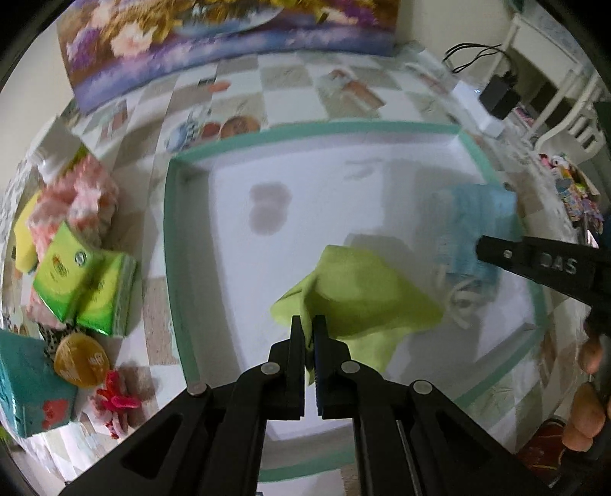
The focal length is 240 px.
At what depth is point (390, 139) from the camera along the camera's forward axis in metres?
0.193

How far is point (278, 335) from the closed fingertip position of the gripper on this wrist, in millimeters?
24

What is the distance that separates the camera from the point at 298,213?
169 millimetres

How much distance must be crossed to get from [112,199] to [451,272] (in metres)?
0.285

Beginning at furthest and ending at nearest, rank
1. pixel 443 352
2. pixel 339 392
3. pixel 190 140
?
1. pixel 190 140
2. pixel 443 352
3. pixel 339 392

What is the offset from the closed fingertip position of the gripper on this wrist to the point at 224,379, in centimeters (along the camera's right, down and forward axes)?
(-5.2, 4.1, 0.2)

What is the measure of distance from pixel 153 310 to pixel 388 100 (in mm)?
326

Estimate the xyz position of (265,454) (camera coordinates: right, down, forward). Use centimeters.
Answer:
(-2.6, 13.1, 11.8)

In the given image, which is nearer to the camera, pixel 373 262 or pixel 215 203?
pixel 373 262

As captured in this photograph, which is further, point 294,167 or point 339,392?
point 294,167

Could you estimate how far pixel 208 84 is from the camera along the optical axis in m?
0.222

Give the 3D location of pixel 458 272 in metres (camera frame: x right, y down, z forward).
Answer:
(0.115, 0.008, 0.148)

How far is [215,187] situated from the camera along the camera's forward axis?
0.172 metres

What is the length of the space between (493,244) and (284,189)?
0.518 ft

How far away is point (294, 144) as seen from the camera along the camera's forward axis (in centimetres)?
17.7

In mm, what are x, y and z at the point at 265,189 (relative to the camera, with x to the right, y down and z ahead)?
(-30, -56, 173)

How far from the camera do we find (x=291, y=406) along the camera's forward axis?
64 millimetres

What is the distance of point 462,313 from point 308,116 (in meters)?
0.230

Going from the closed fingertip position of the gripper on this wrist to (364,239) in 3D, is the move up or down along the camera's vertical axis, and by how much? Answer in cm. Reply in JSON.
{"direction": "up", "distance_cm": 5.2}

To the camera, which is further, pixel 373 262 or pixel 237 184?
pixel 237 184

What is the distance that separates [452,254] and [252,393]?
0.166 meters

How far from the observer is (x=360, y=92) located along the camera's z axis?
22.4 centimetres

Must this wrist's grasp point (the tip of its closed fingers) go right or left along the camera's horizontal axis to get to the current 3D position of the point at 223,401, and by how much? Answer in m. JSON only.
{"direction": "left", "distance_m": 0.026}

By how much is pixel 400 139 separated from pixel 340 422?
246 millimetres

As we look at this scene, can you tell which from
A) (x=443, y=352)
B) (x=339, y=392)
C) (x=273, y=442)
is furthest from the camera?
(x=443, y=352)

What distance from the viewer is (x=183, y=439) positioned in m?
0.042

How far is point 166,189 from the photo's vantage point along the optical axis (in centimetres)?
13.9
